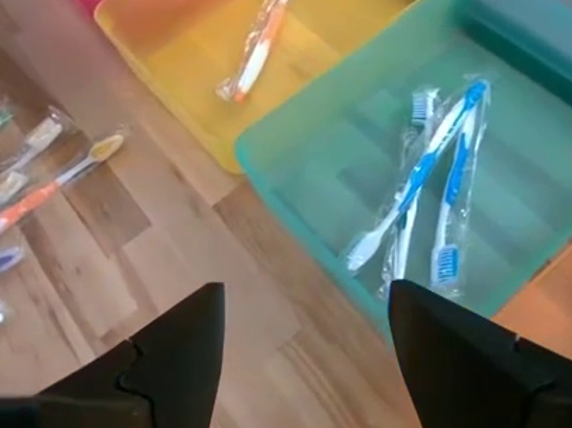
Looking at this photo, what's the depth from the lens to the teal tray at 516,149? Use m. 0.36 m
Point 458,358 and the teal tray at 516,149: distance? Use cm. 33 cm
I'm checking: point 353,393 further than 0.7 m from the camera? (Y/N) N
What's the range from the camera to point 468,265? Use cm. 32 cm
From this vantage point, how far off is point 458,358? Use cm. 8 cm
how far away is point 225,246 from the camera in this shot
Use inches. 14 in
